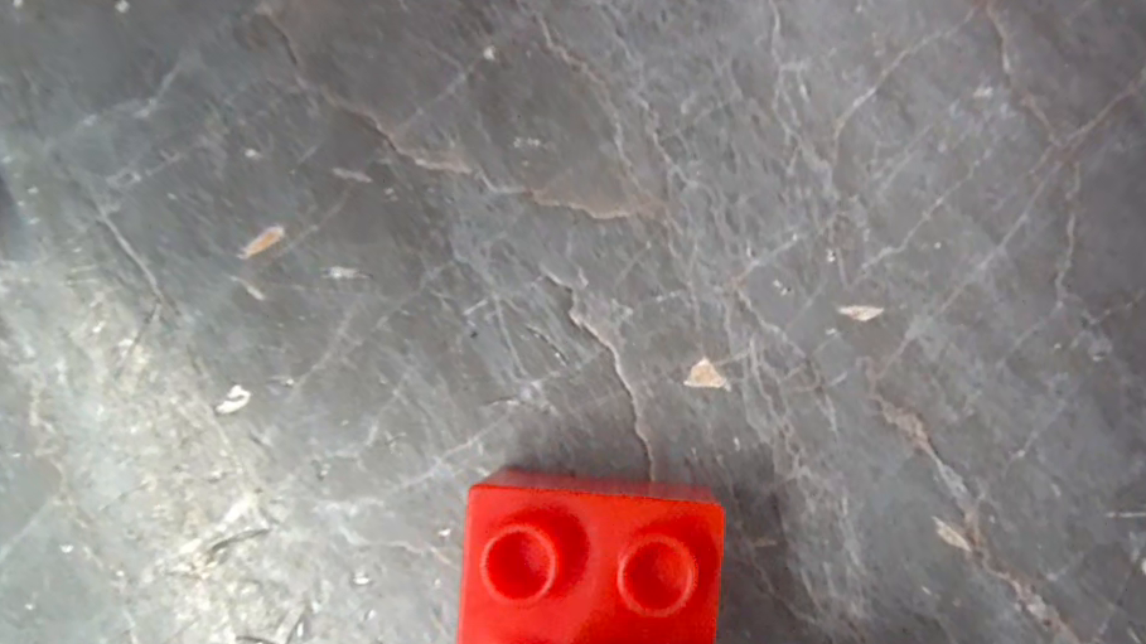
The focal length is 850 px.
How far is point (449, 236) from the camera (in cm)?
12.3
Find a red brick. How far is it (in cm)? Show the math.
Pixel: (593, 566)
Endpoints: (461, 614), (716, 632)
Span in pixels = sqrt((716 - 461)^2 + (632 - 614)^2) = 256 px
Physical span ≈ 3.2 cm
Depth = focal length * physical span / span in pixels = 850 * 3.2 / 256 = 10.6 cm
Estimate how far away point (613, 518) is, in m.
0.105
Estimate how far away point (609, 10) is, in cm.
12.4
